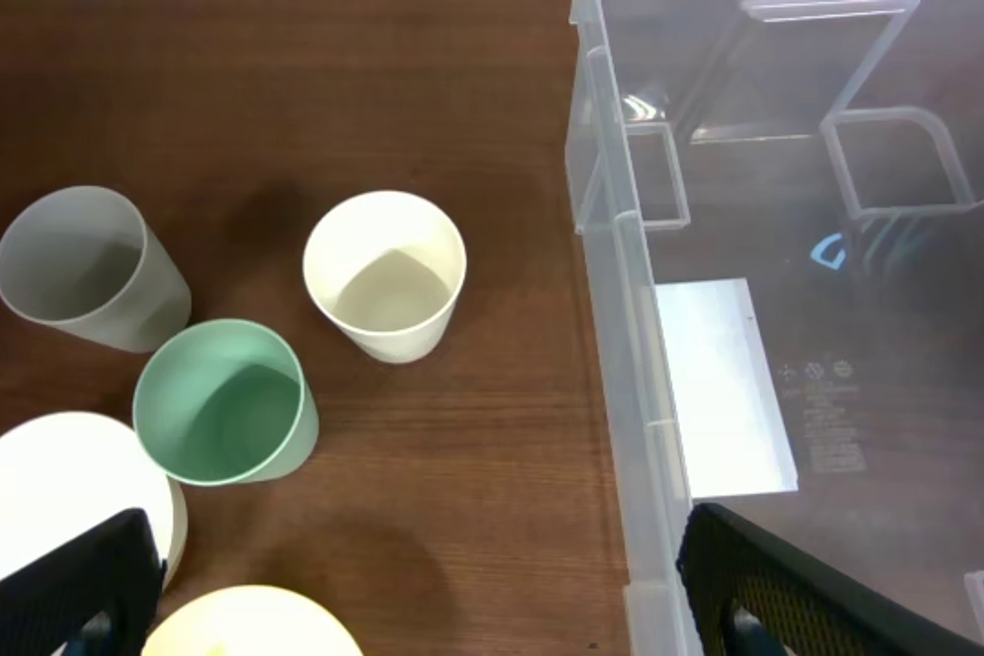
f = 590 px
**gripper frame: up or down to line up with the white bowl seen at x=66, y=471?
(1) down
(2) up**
1

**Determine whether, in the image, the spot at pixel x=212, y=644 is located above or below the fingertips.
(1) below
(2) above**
1

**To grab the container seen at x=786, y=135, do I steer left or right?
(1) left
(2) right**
2

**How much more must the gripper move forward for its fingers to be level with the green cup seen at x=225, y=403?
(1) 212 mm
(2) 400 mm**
1

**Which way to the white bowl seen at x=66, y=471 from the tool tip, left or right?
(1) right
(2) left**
2

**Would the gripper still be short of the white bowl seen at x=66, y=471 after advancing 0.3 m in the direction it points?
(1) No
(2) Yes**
1

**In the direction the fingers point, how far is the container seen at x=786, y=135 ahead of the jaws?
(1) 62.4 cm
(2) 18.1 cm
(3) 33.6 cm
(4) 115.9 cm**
3

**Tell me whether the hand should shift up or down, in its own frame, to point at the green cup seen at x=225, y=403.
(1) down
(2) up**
1

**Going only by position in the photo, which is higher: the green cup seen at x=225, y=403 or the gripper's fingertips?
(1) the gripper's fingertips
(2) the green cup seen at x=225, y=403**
2

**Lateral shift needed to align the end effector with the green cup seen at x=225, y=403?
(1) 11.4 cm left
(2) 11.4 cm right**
1

